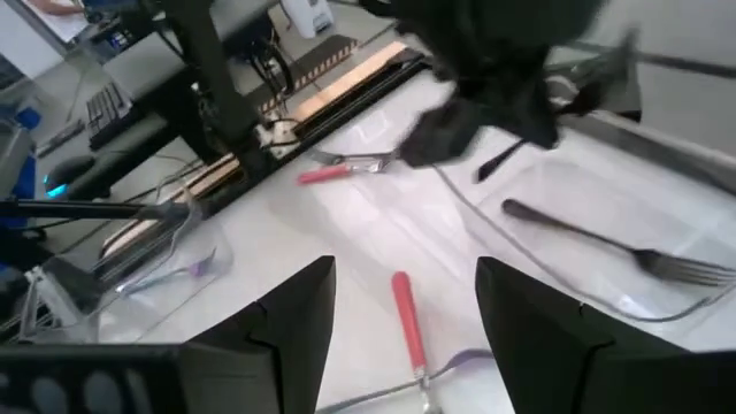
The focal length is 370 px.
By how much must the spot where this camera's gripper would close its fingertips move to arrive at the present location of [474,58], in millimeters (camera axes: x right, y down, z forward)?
(53, -112, 121)

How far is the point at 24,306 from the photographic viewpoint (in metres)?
0.556

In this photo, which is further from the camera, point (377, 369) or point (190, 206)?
point (190, 206)

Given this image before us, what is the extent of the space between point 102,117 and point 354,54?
2.271 m

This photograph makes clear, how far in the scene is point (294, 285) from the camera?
0.271 feet

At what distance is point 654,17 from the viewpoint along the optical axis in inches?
80.98

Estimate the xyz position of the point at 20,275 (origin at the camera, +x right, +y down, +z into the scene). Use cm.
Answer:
(-54.8, 10.4, 57.4)

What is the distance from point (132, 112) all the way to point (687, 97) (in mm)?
2156

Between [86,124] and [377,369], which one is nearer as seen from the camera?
[377,369]

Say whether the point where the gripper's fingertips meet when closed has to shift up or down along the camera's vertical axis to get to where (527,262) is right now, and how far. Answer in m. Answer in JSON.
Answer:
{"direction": "down", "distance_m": 0.038}

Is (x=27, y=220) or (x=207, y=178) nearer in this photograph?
(x=27, y=220)

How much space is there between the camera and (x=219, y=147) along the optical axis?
2.084 feet

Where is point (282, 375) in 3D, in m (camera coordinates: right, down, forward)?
(-0.015, 0.029, 0.063)

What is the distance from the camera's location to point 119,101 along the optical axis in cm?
103.5

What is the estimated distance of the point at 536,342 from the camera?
0.244ft

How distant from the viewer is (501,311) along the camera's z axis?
0.088 m

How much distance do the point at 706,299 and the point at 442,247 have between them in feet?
0.786

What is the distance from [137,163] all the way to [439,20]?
937 millimetres

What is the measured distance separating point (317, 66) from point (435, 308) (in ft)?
9.654

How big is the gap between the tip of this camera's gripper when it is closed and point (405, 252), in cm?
35.3

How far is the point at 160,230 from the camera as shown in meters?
0.651

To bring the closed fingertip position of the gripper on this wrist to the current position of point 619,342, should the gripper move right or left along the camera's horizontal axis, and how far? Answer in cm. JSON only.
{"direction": "right", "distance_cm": 3.0}

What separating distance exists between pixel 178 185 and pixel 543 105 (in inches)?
26.15

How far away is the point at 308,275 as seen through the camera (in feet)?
0.293

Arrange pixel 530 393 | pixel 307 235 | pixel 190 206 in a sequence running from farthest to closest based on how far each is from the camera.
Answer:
1. pixel 190 206
2. pixel 307 235
3. pixel 530 393

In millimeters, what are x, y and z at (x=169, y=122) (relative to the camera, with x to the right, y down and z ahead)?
(-512, -218, 935)

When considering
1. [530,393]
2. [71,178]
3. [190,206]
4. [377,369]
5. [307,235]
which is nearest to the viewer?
[530,393]
